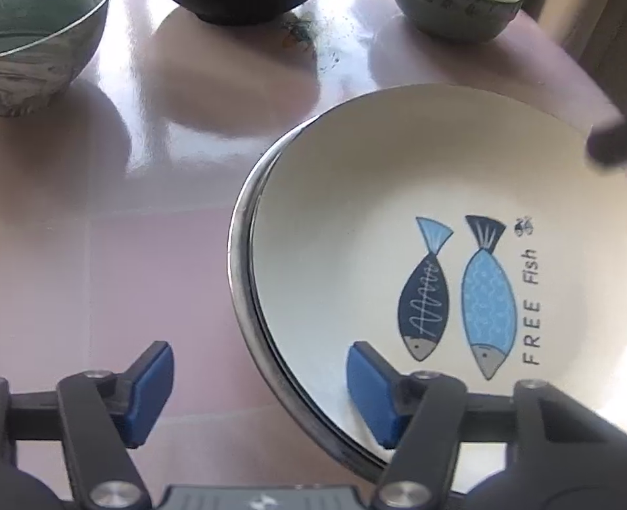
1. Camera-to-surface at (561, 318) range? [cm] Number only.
19.5
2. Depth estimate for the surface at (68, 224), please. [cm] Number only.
20.3
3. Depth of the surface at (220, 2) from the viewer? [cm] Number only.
29.0
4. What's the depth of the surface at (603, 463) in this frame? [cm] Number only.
6.3
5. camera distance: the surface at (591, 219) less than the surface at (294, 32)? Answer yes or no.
Yes
